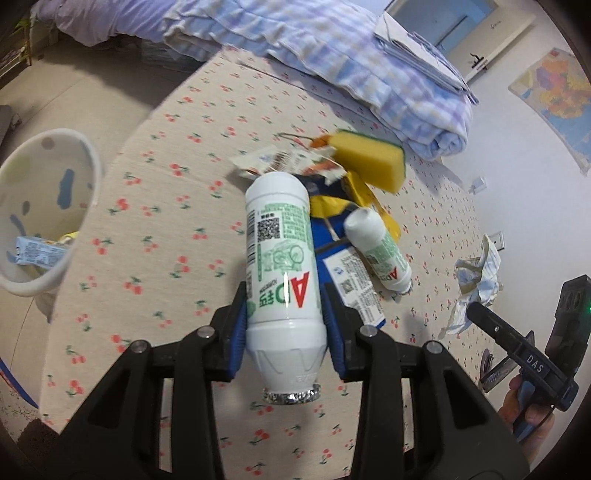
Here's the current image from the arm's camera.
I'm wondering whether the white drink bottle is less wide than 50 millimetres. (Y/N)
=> Y
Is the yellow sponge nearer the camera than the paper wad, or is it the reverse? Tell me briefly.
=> Should be the paper wad.
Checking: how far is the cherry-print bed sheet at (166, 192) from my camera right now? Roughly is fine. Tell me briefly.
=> 176 millimetres, roughly.
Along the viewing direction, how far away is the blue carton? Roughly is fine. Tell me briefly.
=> It's 193 millimetres away.
